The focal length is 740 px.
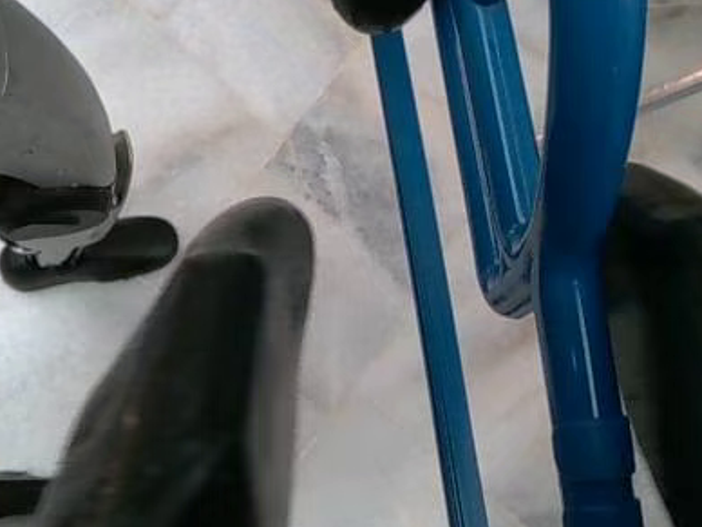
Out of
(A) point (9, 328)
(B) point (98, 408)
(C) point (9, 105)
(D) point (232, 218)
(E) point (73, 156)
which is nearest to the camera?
(B) point (98, 408)

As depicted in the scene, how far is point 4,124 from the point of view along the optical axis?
0.33 metres

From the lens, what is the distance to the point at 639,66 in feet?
0.22

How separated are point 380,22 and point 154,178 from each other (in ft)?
2.59

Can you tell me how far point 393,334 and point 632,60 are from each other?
81.2 cm

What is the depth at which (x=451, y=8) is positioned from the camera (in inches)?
4.58

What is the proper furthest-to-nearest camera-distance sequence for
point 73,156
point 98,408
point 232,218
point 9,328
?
point 9,328
point 73,156
point 232,218
point 98,408

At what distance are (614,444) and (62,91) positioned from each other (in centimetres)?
33.5

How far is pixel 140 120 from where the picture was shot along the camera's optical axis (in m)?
0.90

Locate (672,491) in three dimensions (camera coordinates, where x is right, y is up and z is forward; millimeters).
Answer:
(32, -22, 71)

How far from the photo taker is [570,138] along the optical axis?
7.1 centimetres

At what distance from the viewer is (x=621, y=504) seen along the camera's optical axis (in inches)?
3.20

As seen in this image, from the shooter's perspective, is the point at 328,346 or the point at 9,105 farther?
the point at 328,346

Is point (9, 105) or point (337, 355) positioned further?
point (337, 355)

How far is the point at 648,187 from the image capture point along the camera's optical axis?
8.3 cm

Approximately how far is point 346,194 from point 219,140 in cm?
16.9

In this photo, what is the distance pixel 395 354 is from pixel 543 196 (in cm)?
79.6

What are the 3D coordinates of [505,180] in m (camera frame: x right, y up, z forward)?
(0.023, 0.012, 0.105)

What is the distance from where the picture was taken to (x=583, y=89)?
68 mm

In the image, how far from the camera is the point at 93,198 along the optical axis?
47.6cm

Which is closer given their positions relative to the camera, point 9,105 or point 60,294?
point 9,105

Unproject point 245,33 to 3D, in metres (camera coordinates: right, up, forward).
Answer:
(-0.137, 0.298, 0.946)
